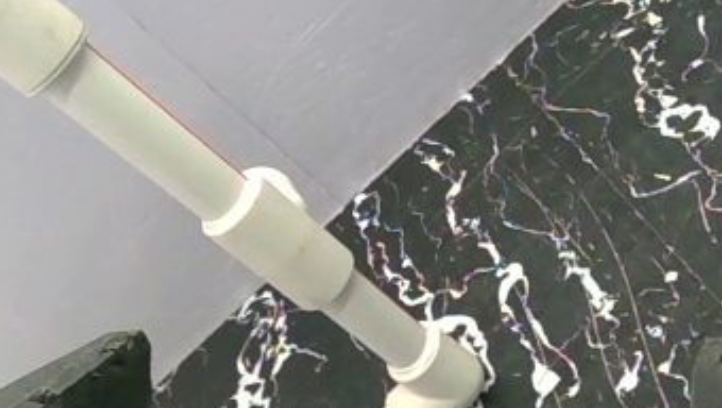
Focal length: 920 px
depth from camera for the spot at pixel (24, 230) Answer: 63cm
What is the distance between the camera and the spot at pixel (77, 275)? Answer: 66cm
Estimate the distance between the camera and the spot at pixel (542, 141). Answer: 56cm
The spot at pixel (442, 275) vs the spot at pixel (232, 228): is the first one nearer the camera? Answer: no
